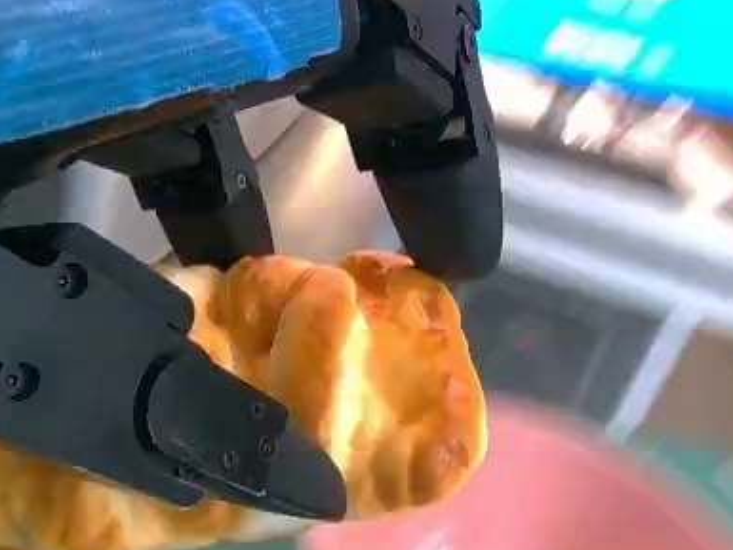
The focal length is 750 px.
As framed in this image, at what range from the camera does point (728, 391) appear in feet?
8.504

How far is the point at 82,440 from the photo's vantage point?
0.084 meters

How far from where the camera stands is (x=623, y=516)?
355 millimetres

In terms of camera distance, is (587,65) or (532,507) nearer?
(532,507)

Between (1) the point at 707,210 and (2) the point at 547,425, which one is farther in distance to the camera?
(1) the point at 707,210

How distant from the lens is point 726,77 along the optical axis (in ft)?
4.152

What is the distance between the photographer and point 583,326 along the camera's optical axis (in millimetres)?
1544

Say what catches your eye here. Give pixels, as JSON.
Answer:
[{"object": "roll", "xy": [345, 385]}]

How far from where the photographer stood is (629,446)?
56.5 cm

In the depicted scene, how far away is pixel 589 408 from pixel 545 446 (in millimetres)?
1319

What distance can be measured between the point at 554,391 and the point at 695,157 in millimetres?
582

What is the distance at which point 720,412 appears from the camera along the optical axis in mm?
2419

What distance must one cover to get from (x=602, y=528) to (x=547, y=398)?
4.230 ft

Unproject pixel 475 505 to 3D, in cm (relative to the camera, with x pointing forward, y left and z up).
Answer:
(36.5, -5.3, -11.3)

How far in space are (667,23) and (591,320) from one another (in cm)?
59.3

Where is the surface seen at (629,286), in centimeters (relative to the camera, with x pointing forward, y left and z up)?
(115.6, -40.6, -1.8)

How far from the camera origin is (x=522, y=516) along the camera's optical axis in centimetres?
36.8

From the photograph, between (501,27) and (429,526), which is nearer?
(429,526)
